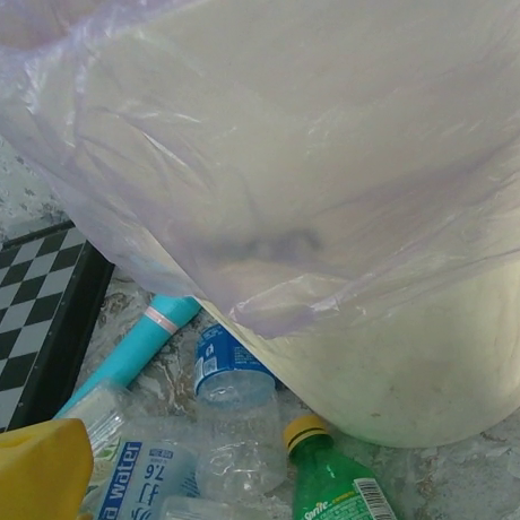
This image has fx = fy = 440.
Measured along the approach axis, the fingertips are short of the green bottle located at column 341, row 505 by 95 millimeters.
For the TCP to aim directly at the green bottle located at column 341, row 505, the required in-plane correction is 20 millimeters to the right and 148 millimeters down.
